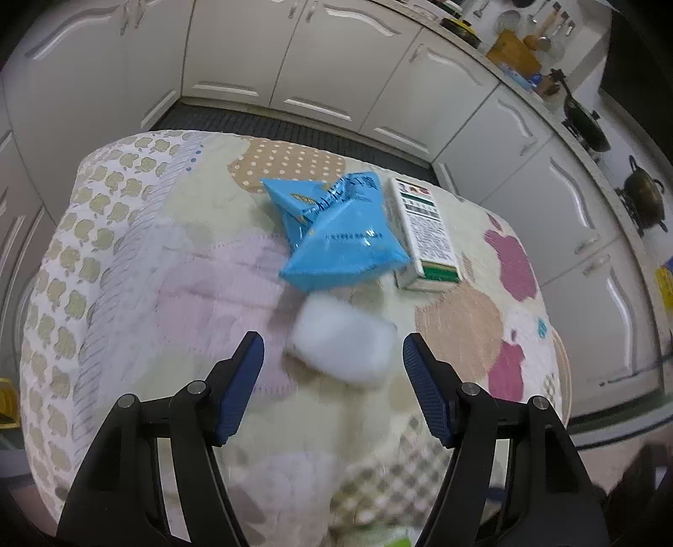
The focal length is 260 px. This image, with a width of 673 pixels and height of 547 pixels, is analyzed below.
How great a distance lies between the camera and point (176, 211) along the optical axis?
0.160m

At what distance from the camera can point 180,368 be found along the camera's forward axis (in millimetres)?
122

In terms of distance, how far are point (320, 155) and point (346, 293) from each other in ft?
0.480

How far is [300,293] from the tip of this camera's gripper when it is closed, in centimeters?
5.1

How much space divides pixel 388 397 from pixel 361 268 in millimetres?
91

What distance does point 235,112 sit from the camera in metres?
0.994

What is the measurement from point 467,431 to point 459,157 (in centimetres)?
135.2

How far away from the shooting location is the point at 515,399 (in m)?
0.202

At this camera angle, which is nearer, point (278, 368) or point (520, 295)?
point (278, 368)

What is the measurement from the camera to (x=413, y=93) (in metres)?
0.930

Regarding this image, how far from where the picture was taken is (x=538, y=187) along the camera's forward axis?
667 millimetres

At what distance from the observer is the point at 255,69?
0.820 metres

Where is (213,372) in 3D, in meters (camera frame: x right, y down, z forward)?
(-0.043, 0.035, 0.081)

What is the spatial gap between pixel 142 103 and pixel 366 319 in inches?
40.68

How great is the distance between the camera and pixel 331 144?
112.0 cm

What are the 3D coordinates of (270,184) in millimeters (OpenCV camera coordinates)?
(-44, -63, 168)

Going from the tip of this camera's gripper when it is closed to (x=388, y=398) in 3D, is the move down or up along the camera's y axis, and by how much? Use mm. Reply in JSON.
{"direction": "down", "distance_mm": 49}

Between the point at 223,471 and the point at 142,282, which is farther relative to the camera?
the point at 142,282

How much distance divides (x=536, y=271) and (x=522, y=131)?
56.8 cm

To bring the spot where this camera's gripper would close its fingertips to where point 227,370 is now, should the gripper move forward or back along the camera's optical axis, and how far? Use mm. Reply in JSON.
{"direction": "back", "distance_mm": 48}

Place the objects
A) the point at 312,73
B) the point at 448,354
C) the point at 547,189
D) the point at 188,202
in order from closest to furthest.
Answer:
the point at 188,202, the point at 448,354, the point at 547,189, the point at 312,73

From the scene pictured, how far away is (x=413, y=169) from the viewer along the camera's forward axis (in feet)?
4.182

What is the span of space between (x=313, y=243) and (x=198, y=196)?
0.355ft

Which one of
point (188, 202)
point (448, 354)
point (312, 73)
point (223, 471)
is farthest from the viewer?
point (312, 73)

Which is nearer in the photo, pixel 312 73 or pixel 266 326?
pixel 266 326

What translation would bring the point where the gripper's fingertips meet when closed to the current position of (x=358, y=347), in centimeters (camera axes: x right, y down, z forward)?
(1.4, 0.5, 0.6)

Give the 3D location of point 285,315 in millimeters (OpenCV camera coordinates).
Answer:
(-30, 26, 161)
